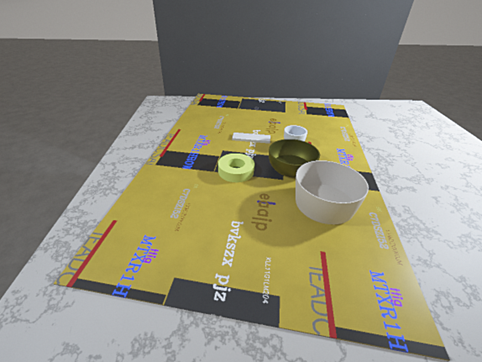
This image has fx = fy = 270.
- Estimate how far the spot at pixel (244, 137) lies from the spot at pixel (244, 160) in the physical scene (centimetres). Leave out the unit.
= 11.5
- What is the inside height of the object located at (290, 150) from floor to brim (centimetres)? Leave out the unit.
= 3.1
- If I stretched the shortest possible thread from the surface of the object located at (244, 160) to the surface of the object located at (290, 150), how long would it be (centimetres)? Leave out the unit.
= 2.9
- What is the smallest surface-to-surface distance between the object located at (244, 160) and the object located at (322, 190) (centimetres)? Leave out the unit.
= 8.2
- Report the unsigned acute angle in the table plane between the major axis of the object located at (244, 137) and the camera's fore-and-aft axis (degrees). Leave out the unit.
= 86
